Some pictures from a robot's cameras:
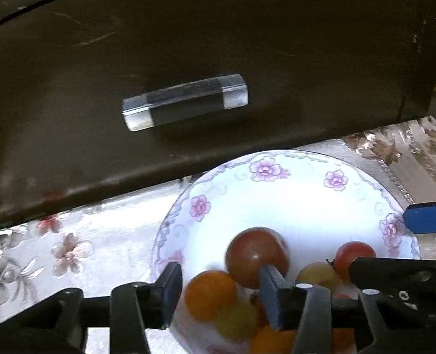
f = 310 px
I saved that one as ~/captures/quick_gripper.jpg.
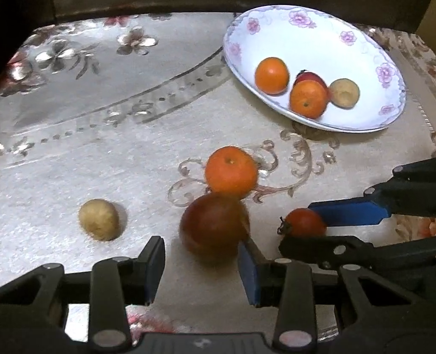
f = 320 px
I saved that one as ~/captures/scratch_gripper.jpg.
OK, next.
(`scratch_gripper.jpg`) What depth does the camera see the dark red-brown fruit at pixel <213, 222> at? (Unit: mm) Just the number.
171

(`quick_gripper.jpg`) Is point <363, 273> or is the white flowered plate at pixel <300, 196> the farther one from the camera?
white flowered plate at pixel <300, 196>

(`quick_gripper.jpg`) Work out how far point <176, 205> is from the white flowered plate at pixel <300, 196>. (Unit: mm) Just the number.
99

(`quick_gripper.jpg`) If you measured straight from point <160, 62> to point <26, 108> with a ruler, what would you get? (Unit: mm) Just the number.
108

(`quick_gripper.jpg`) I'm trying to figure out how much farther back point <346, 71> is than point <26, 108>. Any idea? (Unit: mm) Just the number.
44

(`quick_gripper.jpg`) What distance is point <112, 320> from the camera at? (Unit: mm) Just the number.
75

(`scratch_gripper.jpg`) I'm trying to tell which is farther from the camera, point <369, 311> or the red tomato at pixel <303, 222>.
red tomato at pixel <303, 222>

